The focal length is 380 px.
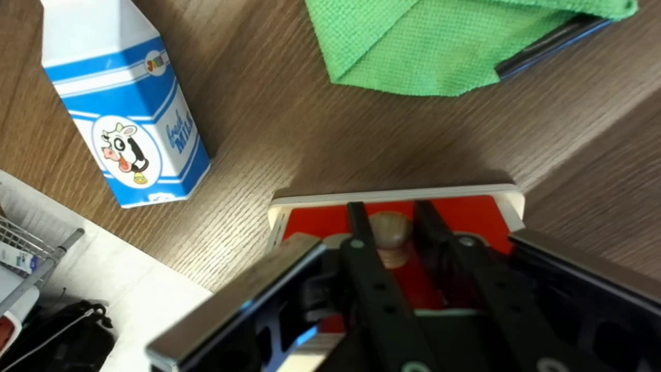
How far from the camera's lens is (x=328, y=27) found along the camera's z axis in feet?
0.57

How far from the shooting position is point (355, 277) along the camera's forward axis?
104mm

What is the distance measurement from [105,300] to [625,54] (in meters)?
1.65

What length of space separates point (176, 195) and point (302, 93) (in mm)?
85

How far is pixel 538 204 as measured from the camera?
22.2 cm

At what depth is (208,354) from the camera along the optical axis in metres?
0.08

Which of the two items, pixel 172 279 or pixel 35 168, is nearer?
pixel 35 168

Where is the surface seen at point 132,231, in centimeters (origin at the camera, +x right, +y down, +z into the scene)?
(-14.2, 3.2, 27.2)

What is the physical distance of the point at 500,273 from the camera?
10.3 centimetres

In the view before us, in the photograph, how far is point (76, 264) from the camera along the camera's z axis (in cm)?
132.3

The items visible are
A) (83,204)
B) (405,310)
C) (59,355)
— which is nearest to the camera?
(405,310)

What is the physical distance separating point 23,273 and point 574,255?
1.49 meters

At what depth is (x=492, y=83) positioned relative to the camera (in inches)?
7.04

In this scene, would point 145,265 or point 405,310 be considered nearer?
point 405,310

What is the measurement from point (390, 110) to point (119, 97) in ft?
0.43

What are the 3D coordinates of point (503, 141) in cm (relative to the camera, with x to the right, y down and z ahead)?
(9.3, -2.4, 20.4)

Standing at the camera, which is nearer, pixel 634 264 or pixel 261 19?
pixel 261 19

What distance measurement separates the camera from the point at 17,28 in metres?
0.20

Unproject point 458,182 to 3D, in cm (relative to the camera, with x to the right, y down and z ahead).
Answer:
(7.4, -0.3, 22.1)

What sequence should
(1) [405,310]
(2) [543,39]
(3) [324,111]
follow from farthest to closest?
(3) [324,111] → (2) [543,39] → (1) [405,310]

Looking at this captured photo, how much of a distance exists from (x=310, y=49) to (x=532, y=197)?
151mm

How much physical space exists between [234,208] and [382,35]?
144 millimetres

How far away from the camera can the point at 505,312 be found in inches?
3.40
